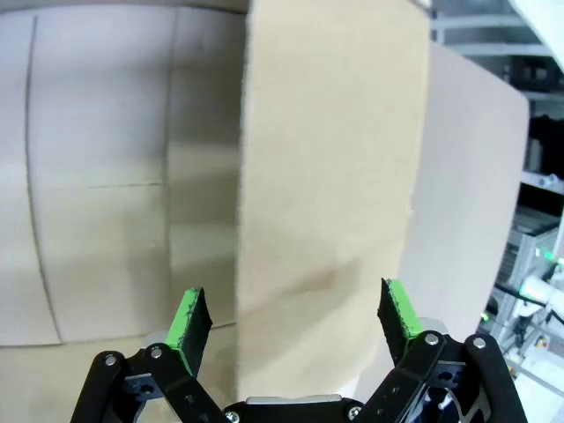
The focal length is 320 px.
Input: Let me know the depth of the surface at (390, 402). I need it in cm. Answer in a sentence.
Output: The camera is separated from the surface at (390, 402) by 7 centimeters.
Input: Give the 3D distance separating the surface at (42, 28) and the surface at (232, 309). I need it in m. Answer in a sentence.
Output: The actual distance between the surface at (42, 28) and the surface at (232, 309) is close to 0.26 meters.
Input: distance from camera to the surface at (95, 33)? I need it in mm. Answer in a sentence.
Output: The z-distance from the camera to the surface at (95, 33) is 157 millimeters.
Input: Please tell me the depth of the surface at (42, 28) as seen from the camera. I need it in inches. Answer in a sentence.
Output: The estimated depth of the surface at (42, 28) from the camera is 5 inches.
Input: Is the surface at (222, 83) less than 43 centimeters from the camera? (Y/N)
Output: Y.
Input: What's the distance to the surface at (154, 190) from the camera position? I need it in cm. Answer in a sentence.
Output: The camera is separated from the surface at (154, 190) by 21 centimeters.
